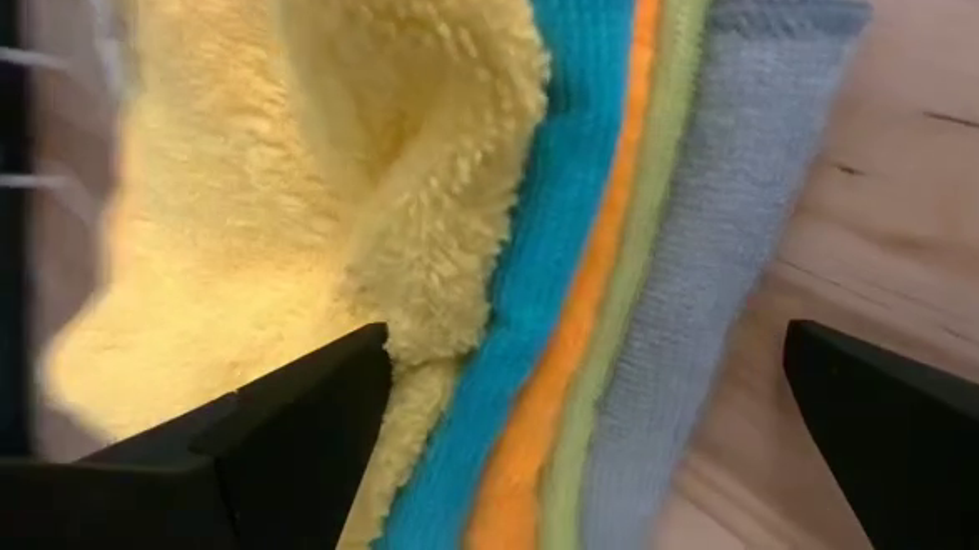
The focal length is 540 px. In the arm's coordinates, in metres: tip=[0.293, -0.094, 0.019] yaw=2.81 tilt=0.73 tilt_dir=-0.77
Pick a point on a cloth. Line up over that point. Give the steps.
Cloth: at (572, 132)
Going straight down, the gripper lands at: (638, 329)
Offset right in the image ~ 0.007 m (measured parallel to the ground, though from here the point appears left of the landing spot)
Offset up in the image ~ 0.039 m
Image right, in the arm's axes = (cos(yaw), sin(yaw)) = (cos(2.81), sin(2.81)) = (-0.946, 0.326)
Image up, in the arm's axes = (-sin(yaw), cos(yaw)) = (-0.326, -0.946)
Move = offset right * image right + offset up * image up = 0.007 * (-0.946, 0.326) + 0.039 * (-0.326, -0.946) = (-0.019, -0.035) m
Goal = tip + move = (0.293, -0.094) + (-0.019, -0.035) = (0.274, -0.129) m
Length of the move = sqrt((-0.019)**2 + (-0.035)**2) = 0.040 m
Lined up before moving (within 0.02 m)? 0.040 >= 0.02, so no
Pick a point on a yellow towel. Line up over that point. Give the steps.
Yellow towel: at (242, 280)
Going straight down, the gripper lands at: (638, 329)
Offset right in the image ~ -0.087 m
Offset up in the image ~ 0.008 m
Image right, in the arm's axes = (cos(yaw), sin(yaw)) = (cos(2.81), sin(2.81)) = (-0.946, 0.326)
Image up, in the arm's axes = (-sin(yaw), cos(yaw)) = (-0.326, -0.946)
Move = offset right * image right + offset up * image up = -0.087 * (-0.946, 0.326) + 0.008 * (-0.326, -0.946) = (0.080, -0.036) m
Goal = tip + move = (0.293, -0.094) + (0.080, -0.036) = (0.373, -0.130) m
Length of the move = sqrt(0.080**2 + (-0.036)**2) = 0.088 m
Lined up before moving (within 0.02 m)? 0.088 >= 0.02, so no
